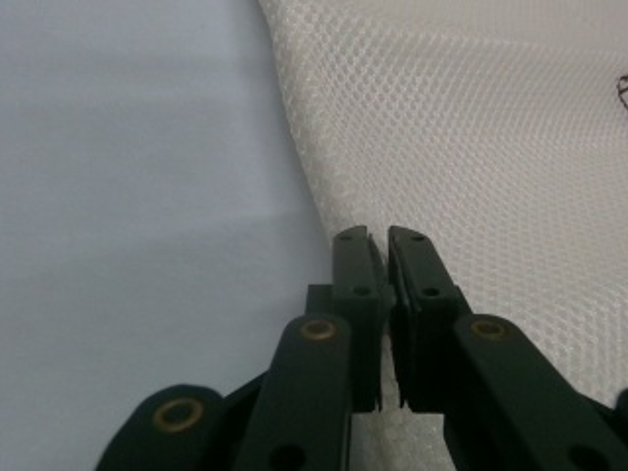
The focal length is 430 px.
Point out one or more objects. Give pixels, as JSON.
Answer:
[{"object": "white mesh bag", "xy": [513, 165]}]

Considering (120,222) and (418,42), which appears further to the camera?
(418,42)

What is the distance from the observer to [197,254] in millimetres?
125

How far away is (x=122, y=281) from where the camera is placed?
117 millimetres

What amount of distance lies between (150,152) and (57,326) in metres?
0.06

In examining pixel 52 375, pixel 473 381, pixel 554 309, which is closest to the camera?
pixel 473 381

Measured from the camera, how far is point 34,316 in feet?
0.35

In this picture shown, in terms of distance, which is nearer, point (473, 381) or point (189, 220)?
point (473, 381)

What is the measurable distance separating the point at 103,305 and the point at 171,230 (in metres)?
0.03

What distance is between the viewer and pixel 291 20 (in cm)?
15.1

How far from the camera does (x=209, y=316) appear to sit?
12.0 centimetres

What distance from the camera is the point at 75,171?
0.12 metres

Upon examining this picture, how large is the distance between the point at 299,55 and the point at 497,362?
0.393 ft

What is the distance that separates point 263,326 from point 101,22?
0.11 metres

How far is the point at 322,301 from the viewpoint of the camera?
0.280ft

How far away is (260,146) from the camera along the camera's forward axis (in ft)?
0.47

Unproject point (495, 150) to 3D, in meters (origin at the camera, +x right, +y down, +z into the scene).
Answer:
(0.074, -0.035, 0.170)

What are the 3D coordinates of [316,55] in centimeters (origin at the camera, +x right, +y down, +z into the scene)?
(0.1, -6.2, 14.7)
